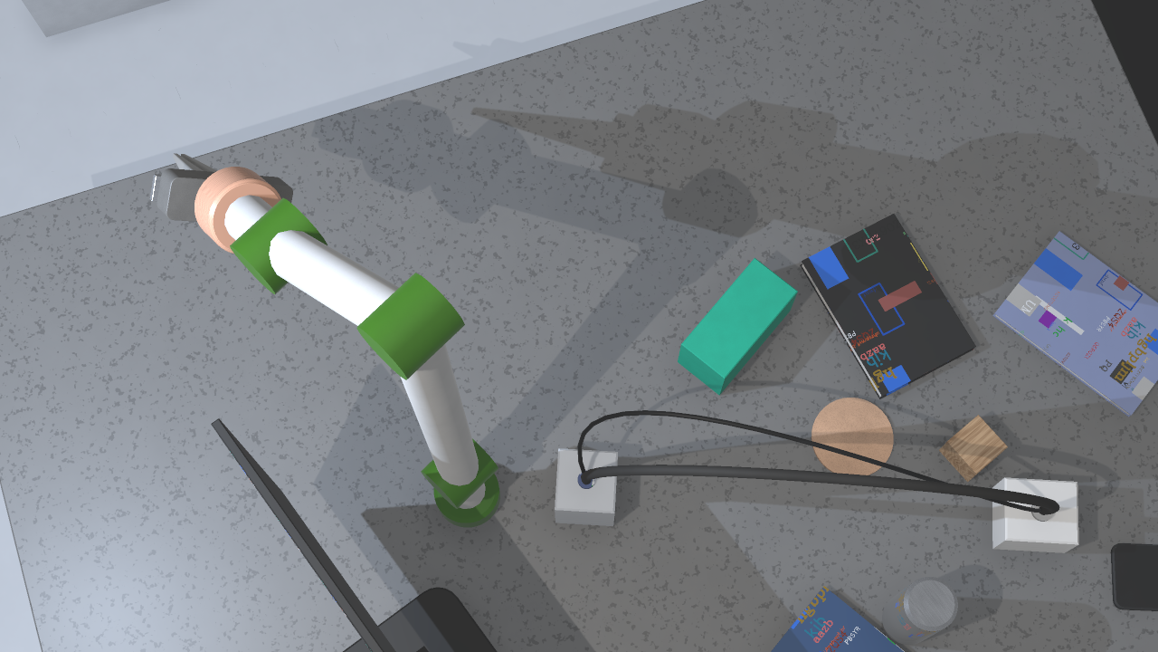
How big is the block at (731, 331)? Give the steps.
Physical size ≈ 13.8 cm
Edges: (694, 376), (778, 276)
Apparent size = √((778 − 694)² + (376 − 276)²) = 131 px
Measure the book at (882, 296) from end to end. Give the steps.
Physical size ≈ 17.3 cm
Edges: (847, 237), (928, 373)
Apparent size = √((928 − 847)² + (373 − 237)²) = 158 px
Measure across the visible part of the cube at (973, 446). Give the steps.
Physical size ≈ 5.6 cm
Edges: (952, 466), (992, 430)
Apparent size = √((992 − 952)² + (466 − 430)²) = 54 px
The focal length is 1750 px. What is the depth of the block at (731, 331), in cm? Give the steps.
Depth = focal length × physical size ÷ apparent size = 1750 × 13.8 ÷ 131 = 184.4 cm
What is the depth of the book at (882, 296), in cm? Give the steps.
Depth = focal length × physical size ÷ apparent size = 1750 × 17.3 ÷ 158 = 191.6 cm
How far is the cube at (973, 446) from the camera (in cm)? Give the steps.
Depth = focal length × physical size ÷ apparent size = 1750 × 5.6 ÷ 54 = 181.5 cm
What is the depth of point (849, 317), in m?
1.903
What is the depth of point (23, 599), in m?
2.773
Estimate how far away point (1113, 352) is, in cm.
189.8
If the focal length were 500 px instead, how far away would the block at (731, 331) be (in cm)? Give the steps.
Depth = focal length × physical size ÷ apparent size = 500 × 13.8 ÷ 131 = 52.7 cm
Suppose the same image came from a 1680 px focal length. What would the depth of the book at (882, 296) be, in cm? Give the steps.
Depth = focal length × physical size ÷ apparent size = 1680 × 17.3 ÷ 158 = 183.9 cm
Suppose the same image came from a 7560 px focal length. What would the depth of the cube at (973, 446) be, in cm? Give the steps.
Depth = focal length × physical size ÷ apparent size = 7560 × 5.6 ÷ 54 = 784.0 cm
